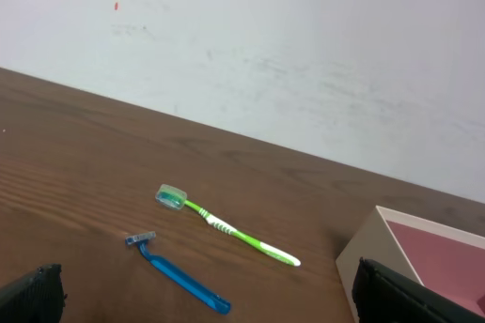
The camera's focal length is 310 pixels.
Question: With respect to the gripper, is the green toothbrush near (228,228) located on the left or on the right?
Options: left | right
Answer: right

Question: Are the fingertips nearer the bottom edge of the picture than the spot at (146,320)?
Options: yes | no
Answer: no

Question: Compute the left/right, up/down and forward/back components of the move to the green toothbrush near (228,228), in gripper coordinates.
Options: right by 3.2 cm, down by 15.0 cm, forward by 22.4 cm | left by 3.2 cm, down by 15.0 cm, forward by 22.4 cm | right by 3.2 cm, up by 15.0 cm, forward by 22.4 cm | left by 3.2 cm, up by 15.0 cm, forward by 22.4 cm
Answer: right by 3.2 cm, down by 15.0 cm, forward by 22.4 cm

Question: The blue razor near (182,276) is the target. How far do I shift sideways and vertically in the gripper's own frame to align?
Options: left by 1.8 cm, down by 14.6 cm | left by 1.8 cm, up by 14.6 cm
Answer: left by 1.8 cm, down by 14.6 cm

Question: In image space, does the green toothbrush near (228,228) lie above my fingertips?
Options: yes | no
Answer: yes

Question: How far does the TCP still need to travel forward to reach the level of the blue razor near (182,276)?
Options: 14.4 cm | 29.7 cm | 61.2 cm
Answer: 14.4 cm

